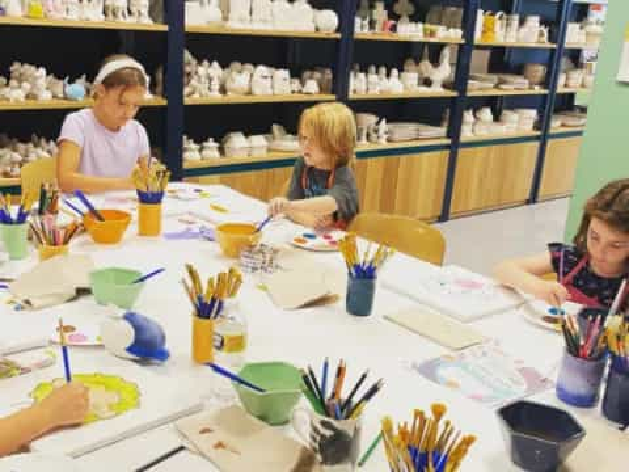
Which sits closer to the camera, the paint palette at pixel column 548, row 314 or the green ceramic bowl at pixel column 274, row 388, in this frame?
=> The green ceramic bowl is in front.
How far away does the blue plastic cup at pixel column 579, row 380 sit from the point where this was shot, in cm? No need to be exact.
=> 191 centimeters from the camera.
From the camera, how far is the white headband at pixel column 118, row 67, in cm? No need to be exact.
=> It's about 329 centimeters away.
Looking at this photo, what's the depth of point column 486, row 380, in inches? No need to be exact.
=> Looks like 78 inches.
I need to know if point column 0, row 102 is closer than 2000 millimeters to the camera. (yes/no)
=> No.
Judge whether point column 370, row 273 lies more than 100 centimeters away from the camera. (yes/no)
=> Yes.
